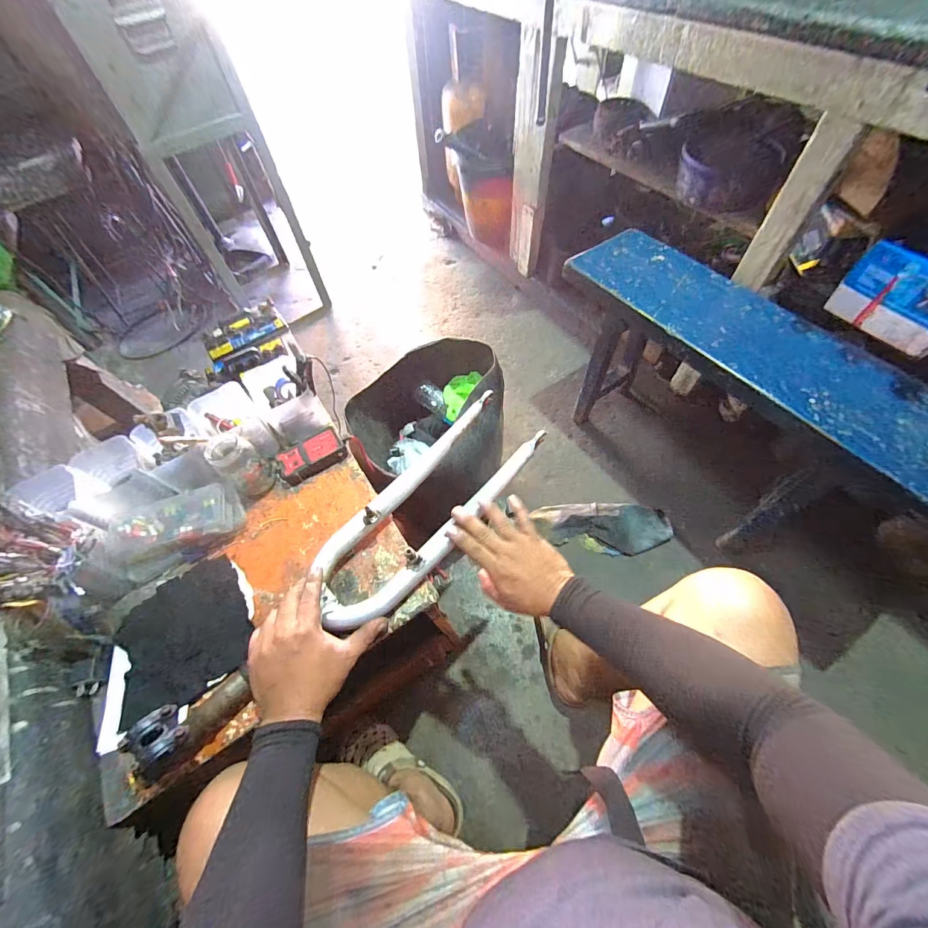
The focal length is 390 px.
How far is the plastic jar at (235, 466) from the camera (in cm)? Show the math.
Edges: (211, 438), (266, 493)
Real size ≈ 12.2 cm
Apparent size = sqrt((266 - 211)^2 + (493 - 438)^2) = 78 px
Distance = focal length * real size / apparent size = 390 * 12.2 / 78 = 61.0 cm
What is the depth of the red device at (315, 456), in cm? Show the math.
Edges: (278, 475), (343, 441)
Real size ≈ 12.1 cm
Apparent size = sqrt((343 - 278)^2 + (475 - 441)^2) = 73 px
Distance = focal length * real size / apparent size = 390 * 12.1 / 73 = 64.6 cm
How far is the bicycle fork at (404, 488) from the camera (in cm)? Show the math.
Edges: (336, 633), (540, 430)
Real size ≈ 41.7 cm
Apparent size = sqrt((540 - 336)^2 + (633 - 430)^2) = 288 px
Distance = focal length * real size / apparent size = 390 * 41.7 / 288 = 56.5 cm
